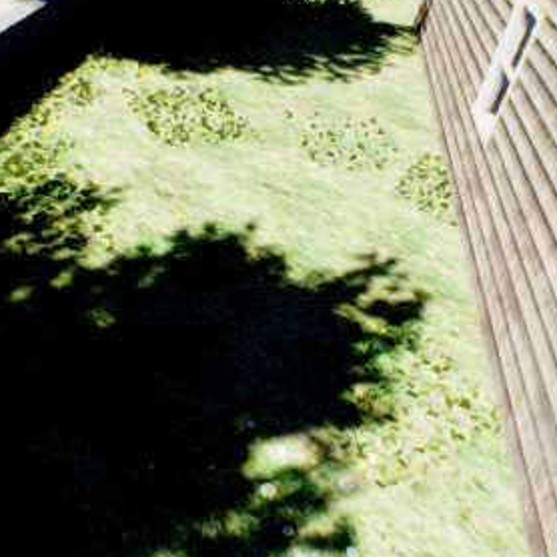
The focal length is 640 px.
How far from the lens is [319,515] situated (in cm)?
445

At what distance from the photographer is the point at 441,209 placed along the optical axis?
25.4 ft

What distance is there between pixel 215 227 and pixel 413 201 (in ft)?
8.89

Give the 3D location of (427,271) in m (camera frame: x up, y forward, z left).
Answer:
(0.11, 6.81, -1.59)

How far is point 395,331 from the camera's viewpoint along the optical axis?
5976 mm

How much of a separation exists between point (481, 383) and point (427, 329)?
2.27 ft

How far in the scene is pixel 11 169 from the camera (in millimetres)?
6515

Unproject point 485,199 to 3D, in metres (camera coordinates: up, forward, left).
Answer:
(0.89, 6.81, -2.25)

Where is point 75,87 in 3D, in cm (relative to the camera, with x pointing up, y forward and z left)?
(249, 806, 261)

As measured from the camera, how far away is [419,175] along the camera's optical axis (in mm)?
8316

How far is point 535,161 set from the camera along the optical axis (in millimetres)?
5700

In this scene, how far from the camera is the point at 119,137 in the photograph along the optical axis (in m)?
7.49

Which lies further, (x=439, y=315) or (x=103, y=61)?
(x=103, y=61)

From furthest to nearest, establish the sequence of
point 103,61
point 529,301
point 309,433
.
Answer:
point 103,61 > point 529,301 > point 309,433

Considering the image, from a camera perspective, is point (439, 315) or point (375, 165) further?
point (375, 165)

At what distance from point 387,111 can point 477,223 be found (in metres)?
3.64

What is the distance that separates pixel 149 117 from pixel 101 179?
1.61 m

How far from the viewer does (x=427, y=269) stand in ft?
22.4

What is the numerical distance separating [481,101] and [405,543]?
5.49m

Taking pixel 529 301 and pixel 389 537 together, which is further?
pixel 529 301

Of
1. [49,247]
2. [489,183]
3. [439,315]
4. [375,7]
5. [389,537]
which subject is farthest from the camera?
[375,7]

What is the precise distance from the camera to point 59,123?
7.43 meters

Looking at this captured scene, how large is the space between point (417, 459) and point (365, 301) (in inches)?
66.7
